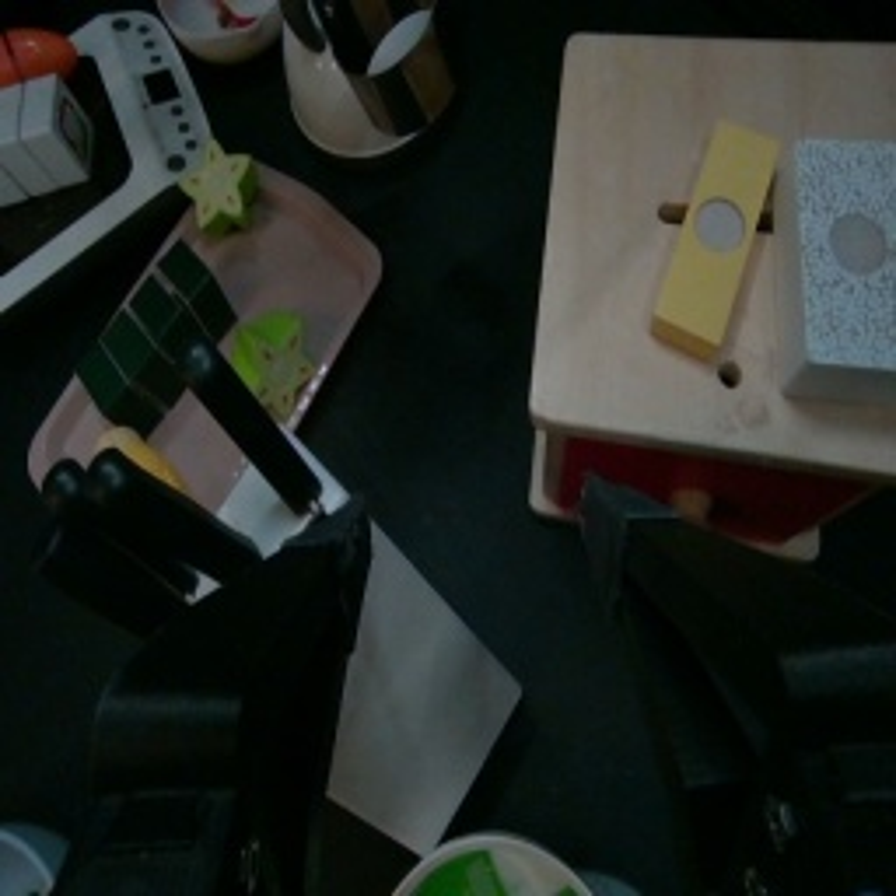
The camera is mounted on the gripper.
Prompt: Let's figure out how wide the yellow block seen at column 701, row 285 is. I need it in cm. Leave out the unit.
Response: 2.3

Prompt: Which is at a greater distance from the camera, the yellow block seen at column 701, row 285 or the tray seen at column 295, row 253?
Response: tray

